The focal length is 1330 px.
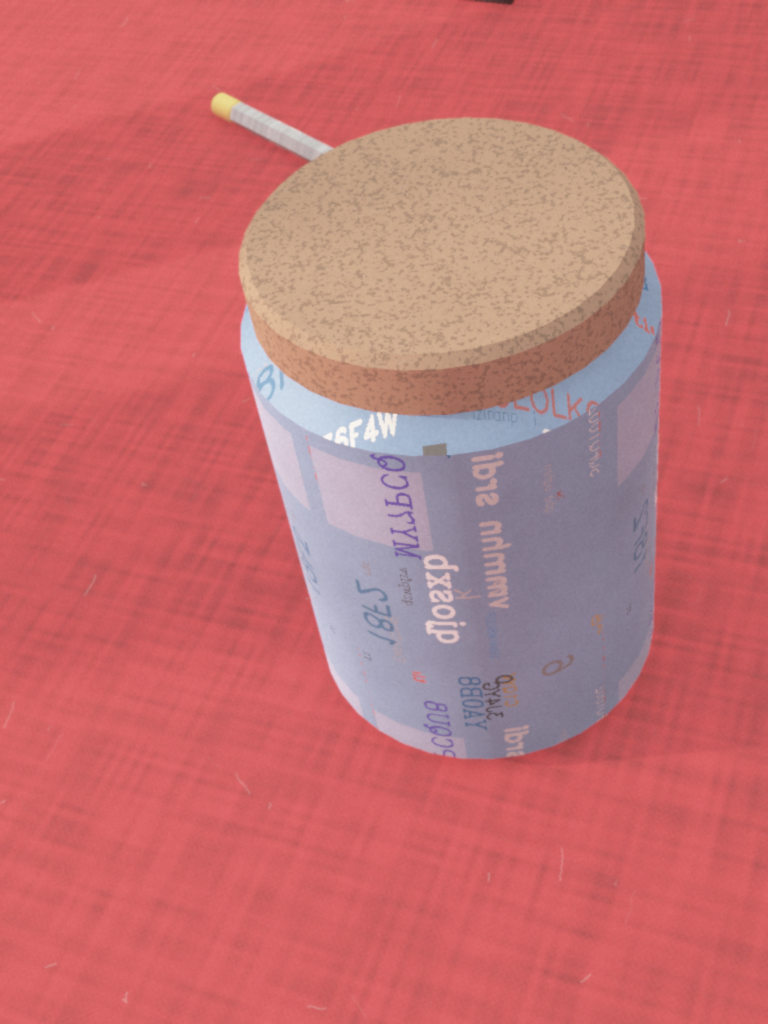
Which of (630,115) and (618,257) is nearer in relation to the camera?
(618,257)

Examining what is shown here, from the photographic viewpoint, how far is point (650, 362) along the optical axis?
0.26 m

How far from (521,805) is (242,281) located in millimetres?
143

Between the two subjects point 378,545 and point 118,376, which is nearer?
point 378,545

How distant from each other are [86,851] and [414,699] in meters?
0.09

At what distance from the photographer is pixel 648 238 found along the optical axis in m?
0.46

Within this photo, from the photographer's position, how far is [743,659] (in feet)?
1.11

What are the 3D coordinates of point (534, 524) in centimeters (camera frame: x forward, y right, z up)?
(26.2, 3.0, -0.2)

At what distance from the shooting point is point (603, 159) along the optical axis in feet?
0.87

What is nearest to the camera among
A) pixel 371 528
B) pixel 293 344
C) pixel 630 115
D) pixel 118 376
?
pixel 293 344

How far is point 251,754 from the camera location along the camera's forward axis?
0.34m

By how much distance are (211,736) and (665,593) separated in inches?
4.93

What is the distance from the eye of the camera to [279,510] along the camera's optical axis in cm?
39.5

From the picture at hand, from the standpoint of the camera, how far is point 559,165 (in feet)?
0.88

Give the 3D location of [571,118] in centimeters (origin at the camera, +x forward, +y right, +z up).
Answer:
(51.4, 7.2, 15.1)

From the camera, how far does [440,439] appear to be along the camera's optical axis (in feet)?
0.80

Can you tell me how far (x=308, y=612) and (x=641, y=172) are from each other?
0.729 ft

